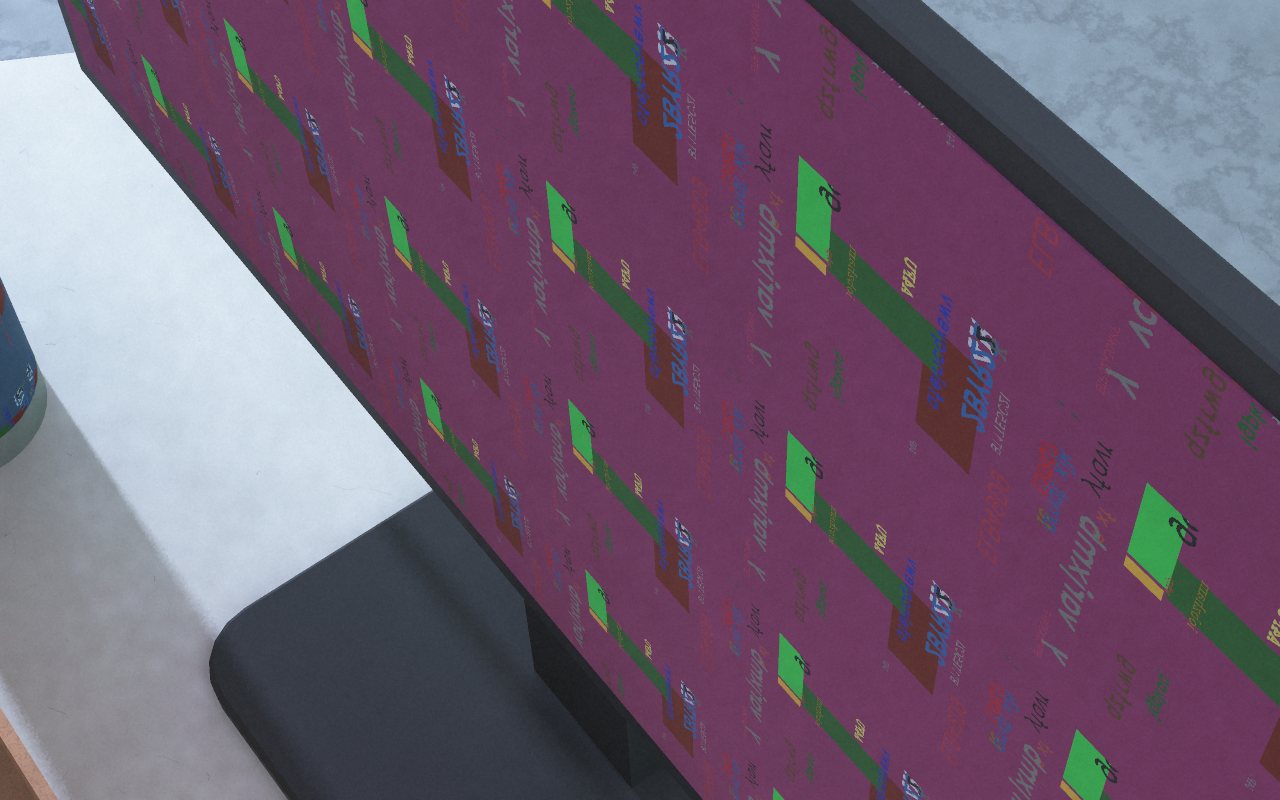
Q: So how far away from us is point column 566, row 697 in this picture, in millimetres?
A: Roughly 741 millimetres.
Q: Does point column 478, row 772 sit beyond the 1000 millimetres mark from the camera? Write 1 for yes and 0 for no.
A: 0
Q: Is point column 867, row 448 set back farther from the camera than point column 15, row 409? Write 1 for yes and 0 for no.
A: 0
Q: Along the viewing direction, how far away is point column 484, row 486, in millimetres?
A: Roughly 645 millimetres.
Q: how far away is point column 857, row 467 from the camera in this shot
I need it in millimetres.
A: Roughly 414 millimetres.
